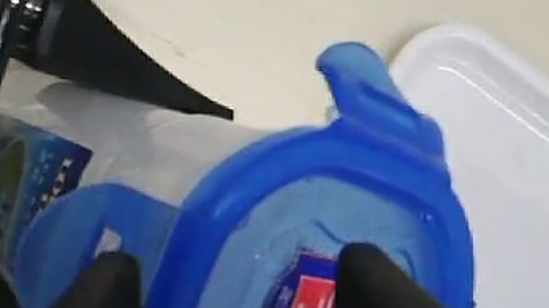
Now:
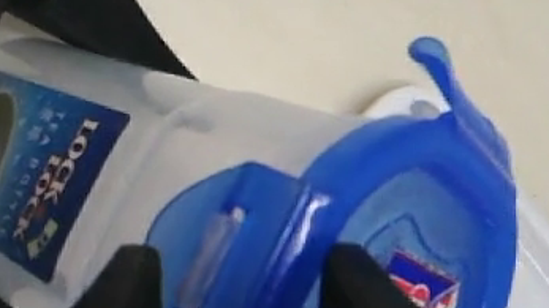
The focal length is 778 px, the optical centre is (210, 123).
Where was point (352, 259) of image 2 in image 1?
on the gripper
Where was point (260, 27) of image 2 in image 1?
[273, 9]
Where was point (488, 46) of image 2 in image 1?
out of view
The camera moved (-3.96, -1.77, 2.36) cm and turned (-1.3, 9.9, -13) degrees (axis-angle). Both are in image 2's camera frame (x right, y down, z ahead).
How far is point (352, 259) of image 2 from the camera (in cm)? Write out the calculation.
Match in image 1: it moves with the camera, so can't triangulate
Depth ≈ 10.8 cm
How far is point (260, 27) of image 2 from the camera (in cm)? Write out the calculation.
Match in image 1: (273, 9)
Lens distortion: small
With the camera's turn undone = (273, 9) rotated by (1.3, -9.9, 13) degrees = (166, -7)
Disparity in x = 166 - 260 = -94 px
Pixels from centre = 166 - 210 = -44 px
Depth = (focal length * move right - pixels from centre * move ahead) / disparity = (778 * (-3.96) - (-44) * 2.36) / (-94) = (-3080.88 - (-103.84)) / (-94) = -2977.04 / (-94) = 31.7 cm
